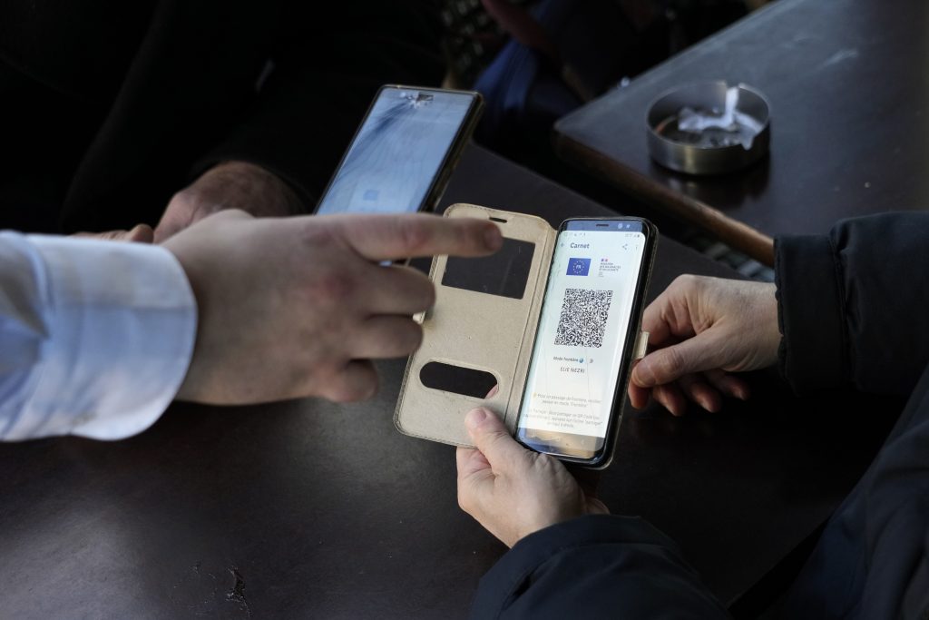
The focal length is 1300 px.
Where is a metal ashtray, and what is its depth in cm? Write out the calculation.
Pixel: (708, 127)
Endpoints: (649, 132), (769, 123)
Apparent size = √((769 - 649)² + (132 - 123)²) = 120 px
Actual size ≈ 9.4 cm
Distance = focal length × actual size / apparent size = 1300 × 9.4 / 120 = 101.8 cm
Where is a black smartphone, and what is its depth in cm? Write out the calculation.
Pixel: (587, 339)
Endpoints: (559, 457), (613, 220)
Apparent size = √((613 - 559)² + (457 - 220)²) = 243 px
Actual size ≈ 14.6 cm
Distance = focal length × actual size / apparent size = 1300 × 14.6 / 243 = 78.1 cm
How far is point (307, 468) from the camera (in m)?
0.826
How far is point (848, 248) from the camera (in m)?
0.800
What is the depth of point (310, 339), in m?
0.668
